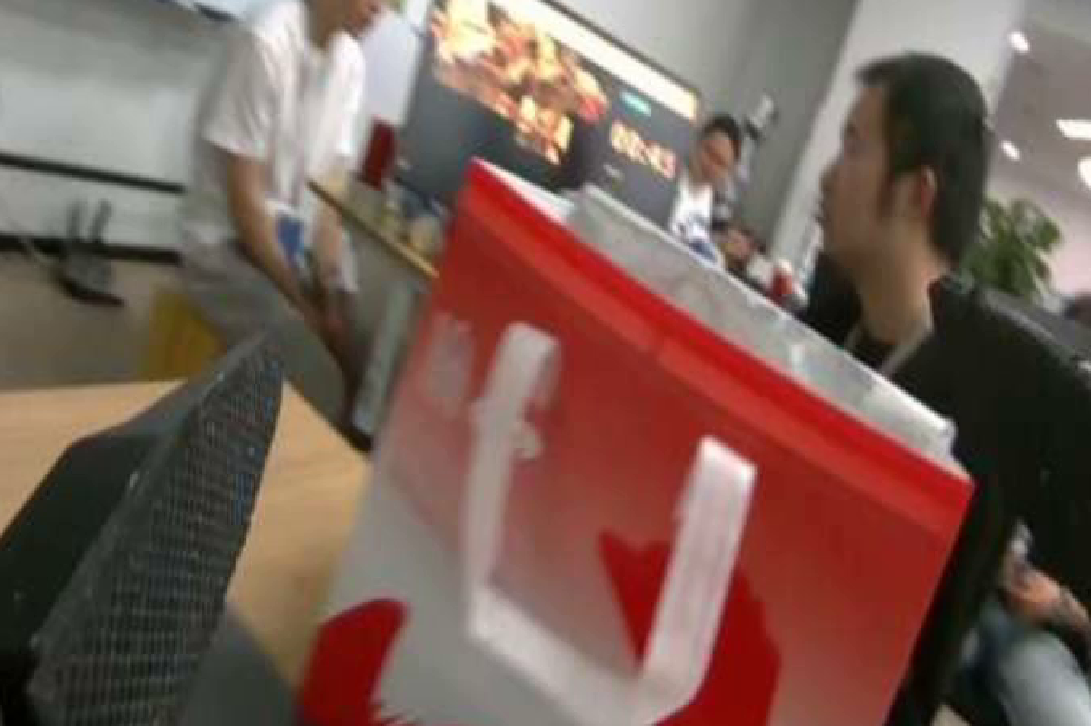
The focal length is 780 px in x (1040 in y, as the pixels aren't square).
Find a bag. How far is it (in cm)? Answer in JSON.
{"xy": [640, 574], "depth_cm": 37.6}
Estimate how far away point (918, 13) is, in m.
4.900
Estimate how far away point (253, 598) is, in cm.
56.1
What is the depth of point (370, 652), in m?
0.471
